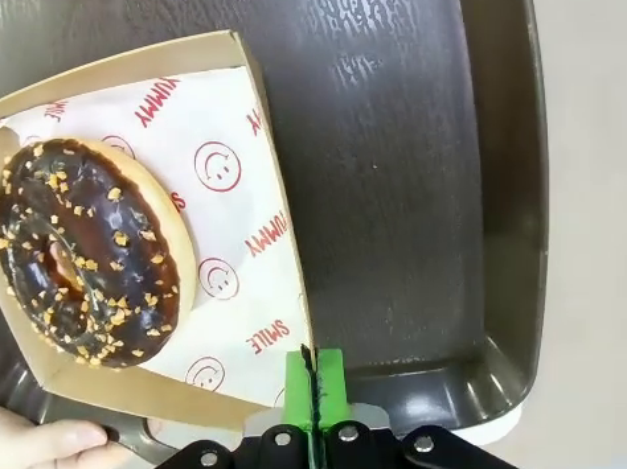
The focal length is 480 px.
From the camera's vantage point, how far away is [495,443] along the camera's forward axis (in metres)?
0.525

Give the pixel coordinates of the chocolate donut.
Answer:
(93, 251)

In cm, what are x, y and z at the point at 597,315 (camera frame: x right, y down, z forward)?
(30.9, 8.5, 45.1)

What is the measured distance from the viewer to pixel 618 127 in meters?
0.377

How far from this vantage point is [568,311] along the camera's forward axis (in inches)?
17.77

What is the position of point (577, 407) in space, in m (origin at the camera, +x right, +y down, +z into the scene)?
(0.328, 0.209, 0.500)

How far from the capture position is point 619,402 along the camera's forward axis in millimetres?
495

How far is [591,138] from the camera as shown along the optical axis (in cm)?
38.4

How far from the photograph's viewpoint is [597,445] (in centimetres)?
52.6

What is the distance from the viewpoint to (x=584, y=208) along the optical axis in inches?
16.11

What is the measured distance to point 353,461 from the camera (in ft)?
0.296
